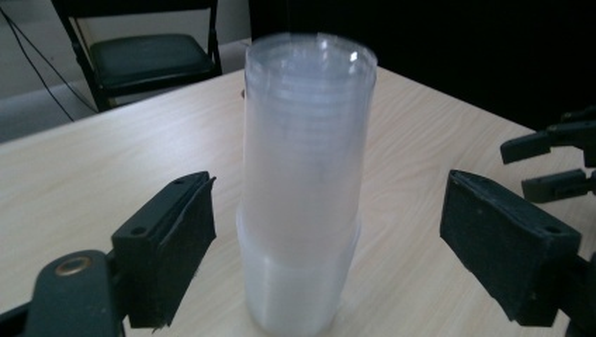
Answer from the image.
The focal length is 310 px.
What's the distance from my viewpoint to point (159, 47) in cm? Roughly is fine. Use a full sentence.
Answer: From where the picture was taken, point (159, 47) is about 114 centimetres away.
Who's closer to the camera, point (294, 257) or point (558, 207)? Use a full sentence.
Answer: Between point (558, 207) and point (294, 257), the nearer to the camera turns out to be point (294, 257).
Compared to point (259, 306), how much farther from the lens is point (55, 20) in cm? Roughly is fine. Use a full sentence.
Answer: Subtracting the depth of point (259, 306) from that of point (55, 20) gives 89 centimetres.
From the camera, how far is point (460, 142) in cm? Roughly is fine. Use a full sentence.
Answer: The range from the camera to point (460, 142) is 41 centimetres.
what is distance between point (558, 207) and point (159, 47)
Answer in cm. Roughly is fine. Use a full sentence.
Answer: Measured point to point, point (558, 207) and point (159, 47) are 124 centimetres apart.
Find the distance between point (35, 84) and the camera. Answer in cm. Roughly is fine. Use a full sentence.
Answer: The estimated depth of point (35, 84) from the camera is 114 centimetres.
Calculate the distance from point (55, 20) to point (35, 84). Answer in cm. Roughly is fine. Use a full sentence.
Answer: distance from point (55, 20) to point (35, 84) is roughly 25 centimetres
